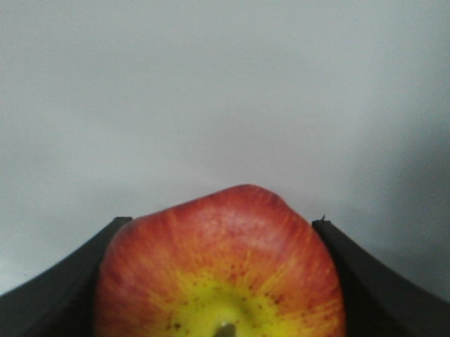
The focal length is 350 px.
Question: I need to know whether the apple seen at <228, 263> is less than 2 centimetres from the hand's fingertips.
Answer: nope

